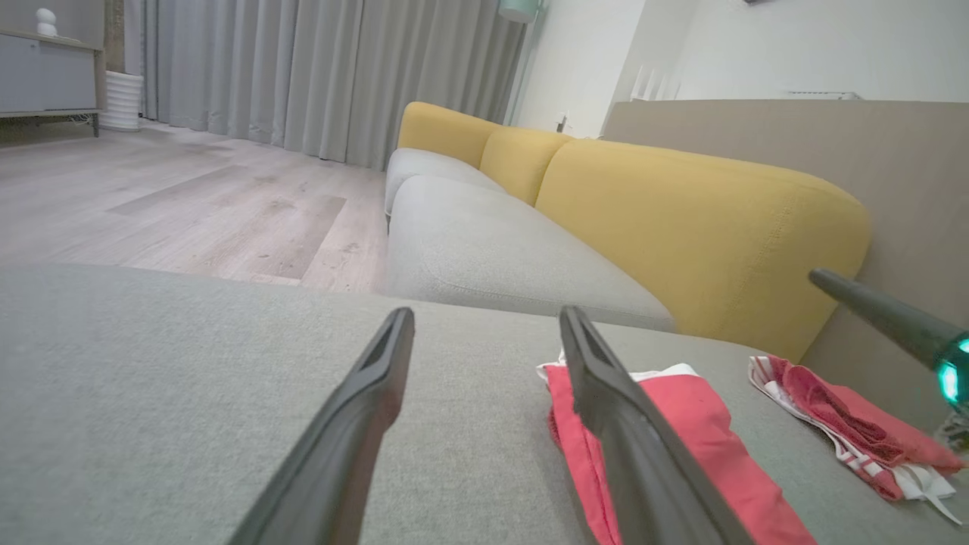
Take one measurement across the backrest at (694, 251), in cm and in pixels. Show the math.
Real size ≈ 40.1 cm
Edges: (676, 323), (718, 157)
Apparent size = sqrt((718 - 676)^2 + (323 - 157)^2) = 171 px
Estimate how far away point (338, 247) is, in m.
1.487
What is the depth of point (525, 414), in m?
0.278
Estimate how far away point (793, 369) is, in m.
0.399
